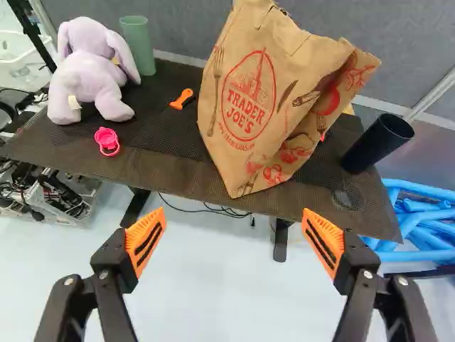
hey, in this photo is the green cup at (133, 25) on the left or right side of the bag at (279, 81)?
left
Find the black cup at (389, 132) in the image. Is the bag at (279, 81) to the right or left of it?
left
With the black cup at (389, 132) as the goal, is the required motion of the lilac plush toy to the left or to the right in the image?
right
With fingers that open to 39 millimeters, is the black cup at (389, 132) narrow enough for the gripper to close around it? Return a boolean.
false
The bag at (279, 81) stays put while the green cup at (133, 25) is moved to it. Is that move closer to the camera or farther from the camera?
closer
The lilac plush toy is fixed in place. Closer to the camera or farther from it: which way does the bag at (279, 81) have to go to reach it?
farther
For the black cup at (389, 132) to reach the lilac plush toy, which vertical direction in the image does it need to move?
up
